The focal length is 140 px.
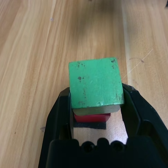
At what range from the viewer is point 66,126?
0.082 metres

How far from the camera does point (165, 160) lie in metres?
0.066

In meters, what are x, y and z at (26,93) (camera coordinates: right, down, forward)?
(-0.089, 0.015, 0.208)

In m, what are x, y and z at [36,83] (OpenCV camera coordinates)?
(-0.076, -0.001, 0.215)

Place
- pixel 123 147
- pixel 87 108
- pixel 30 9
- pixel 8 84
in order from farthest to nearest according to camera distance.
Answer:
pixel 30 9
pixel 8 84
pixel 87 108
pixel 123 147

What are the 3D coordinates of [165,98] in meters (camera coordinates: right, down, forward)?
(0.116, 0.020, 0.203)

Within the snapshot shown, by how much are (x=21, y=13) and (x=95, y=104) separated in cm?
27.2

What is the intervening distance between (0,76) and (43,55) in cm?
7.8

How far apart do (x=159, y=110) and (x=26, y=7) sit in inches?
12.33

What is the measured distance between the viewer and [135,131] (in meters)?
0.088

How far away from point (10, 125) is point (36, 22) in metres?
0.195

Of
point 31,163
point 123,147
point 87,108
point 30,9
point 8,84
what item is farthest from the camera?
point 30,9

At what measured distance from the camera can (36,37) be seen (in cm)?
25.3

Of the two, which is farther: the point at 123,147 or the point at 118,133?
the point at 118,133

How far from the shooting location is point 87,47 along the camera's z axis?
0.799 ft

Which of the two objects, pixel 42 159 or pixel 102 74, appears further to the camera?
pixel 102 74

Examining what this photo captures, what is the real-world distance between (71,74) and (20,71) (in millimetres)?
143

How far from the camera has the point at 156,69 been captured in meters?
0.222

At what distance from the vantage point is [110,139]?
18.2 centimetres

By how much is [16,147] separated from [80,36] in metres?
0.205

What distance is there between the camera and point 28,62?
231 mm

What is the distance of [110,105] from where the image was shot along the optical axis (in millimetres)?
108

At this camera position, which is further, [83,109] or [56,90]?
[56,90]
